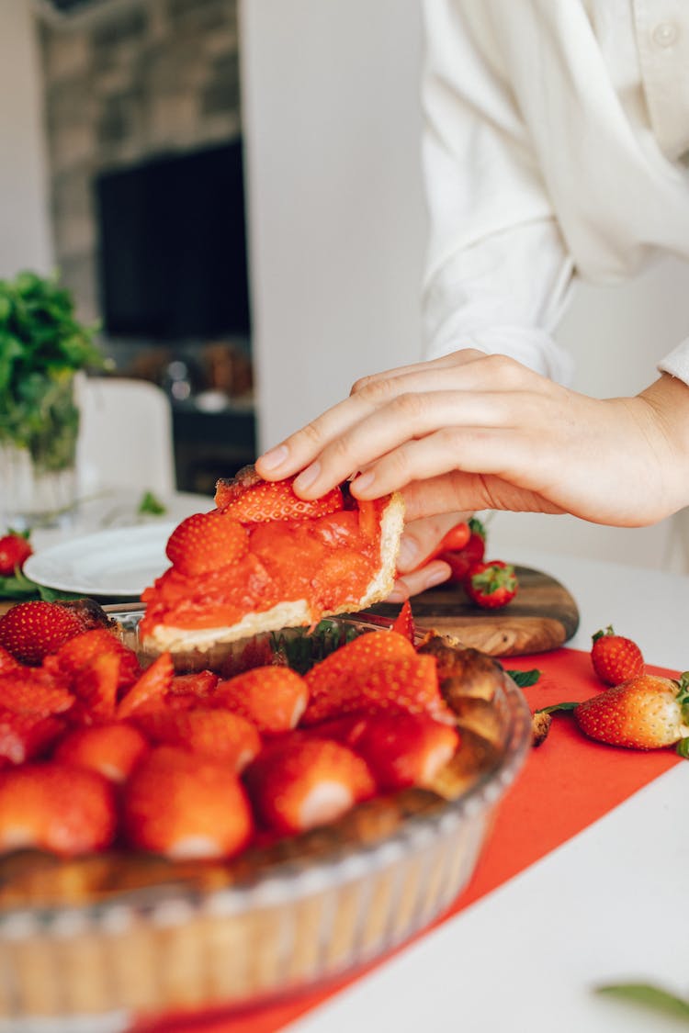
The strawberry half at (384, 692) nearer to the lens than the whole strawberry at (615, 657)?
yes
The spot at (570, 211) vs the spot at (547, 840), which is nearer the lens?
the spot at (547, 840)
Depth of the strawberry pie at (268, 564) from the viewer? Round it. Spell it out.
sixty-eight centimetres
What's the distance to the spot at (123, 744) from the camera position? Round it. Spell it out.
fifty-five centimetres
The spot at (676, 401) is how far from the camera? Round it. Spell it out.
seventy-six centimetres
